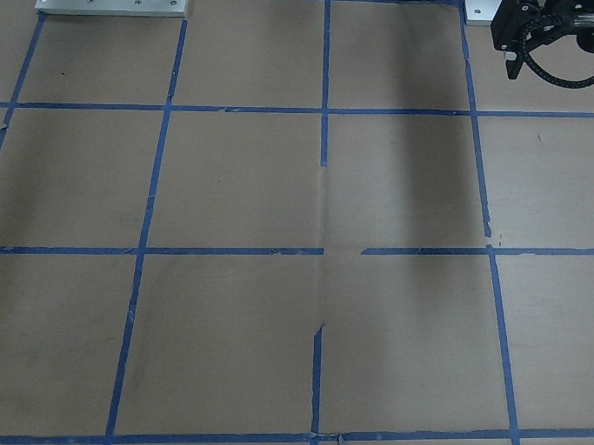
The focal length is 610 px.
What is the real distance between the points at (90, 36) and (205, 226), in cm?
42.1
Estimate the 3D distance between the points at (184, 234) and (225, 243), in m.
0.061
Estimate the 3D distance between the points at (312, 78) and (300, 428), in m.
0.530
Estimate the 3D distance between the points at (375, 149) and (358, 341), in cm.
29.5
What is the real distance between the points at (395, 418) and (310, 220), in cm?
28.9
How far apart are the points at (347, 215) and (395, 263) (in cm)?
9.9
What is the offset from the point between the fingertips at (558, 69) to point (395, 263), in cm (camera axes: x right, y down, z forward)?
-14.6, 23.2, 26.7
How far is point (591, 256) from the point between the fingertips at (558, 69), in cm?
39.0
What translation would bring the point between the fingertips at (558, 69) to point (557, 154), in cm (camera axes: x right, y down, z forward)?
11.4, 7.7, 37.2
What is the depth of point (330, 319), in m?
0.805
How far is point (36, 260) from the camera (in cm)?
82.7
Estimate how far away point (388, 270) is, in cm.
84.1
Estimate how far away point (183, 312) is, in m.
0.803
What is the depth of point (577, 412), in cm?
76.3
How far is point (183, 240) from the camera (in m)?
0.852
